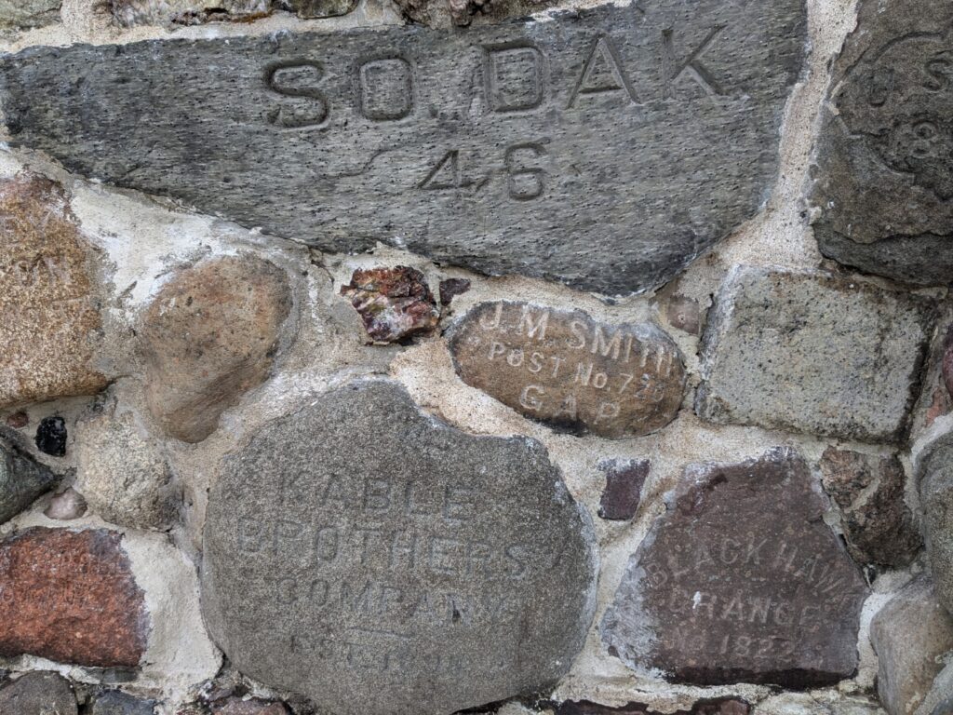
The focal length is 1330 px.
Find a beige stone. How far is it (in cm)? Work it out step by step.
Pixel: (570, 367)
Edges: (449, 341), (682, 394)
Apparent span = √((682 - 449)² + (394 - 341)²) = 239 px
Physical span ≈ 25.5 cm
Distance = focal length × physical span / apparent span = 1330 × 25.5 / 239 = 141.9 cm
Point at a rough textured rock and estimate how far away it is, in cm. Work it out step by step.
Pixel: (741, 582)
Edges: (601, 631), (841, 546)
Apparent span = √((841 - 601)² + (631 - 546)²) = 255 px
Physical span ≈ 28.0 cm
Distance = focal length × physical span / apparent span = 1330 × 28.0 / 255 = 146.0 cm
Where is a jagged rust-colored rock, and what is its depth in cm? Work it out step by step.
Pixel: (393, 303)
Edges: (343, 286), (437, 320)
Apparent span = √((437 - 343)² + (320 - 286)²) = 100 px
Physical span ≈ 10.8 cm
Distance = focal length × physical span / apparent span = 1330 × 10.8 / 100 = 143.6 cm
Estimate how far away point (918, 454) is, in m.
1.43
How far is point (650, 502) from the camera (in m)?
1.46
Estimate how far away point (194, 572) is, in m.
1.52
